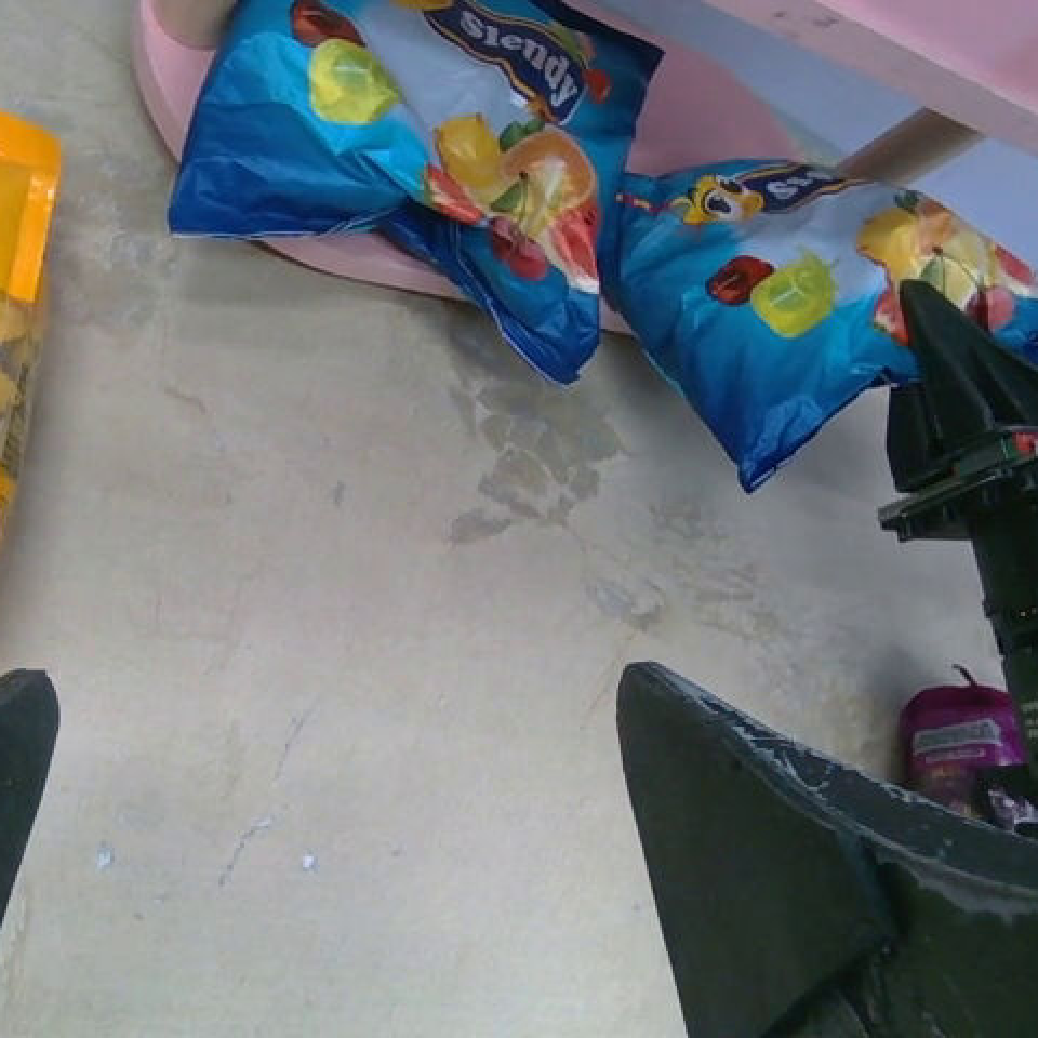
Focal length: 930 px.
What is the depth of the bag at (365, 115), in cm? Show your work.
Physical span ≈ 15.9 cm
Opposite edges: (217, 58), (604, 209)
Apparent span = √((604 − 217)² + (209 − 58)²) = 415 px
Distance = focal length × physical span / apparent span = 930 × 15.9 / 415 = 35.6 cm
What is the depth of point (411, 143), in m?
0.333
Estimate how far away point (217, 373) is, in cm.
35.6
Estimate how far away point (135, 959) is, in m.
0.290
